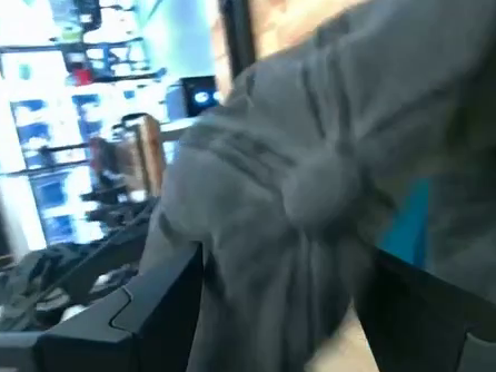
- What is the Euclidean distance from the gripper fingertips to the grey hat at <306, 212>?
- 2.3cm
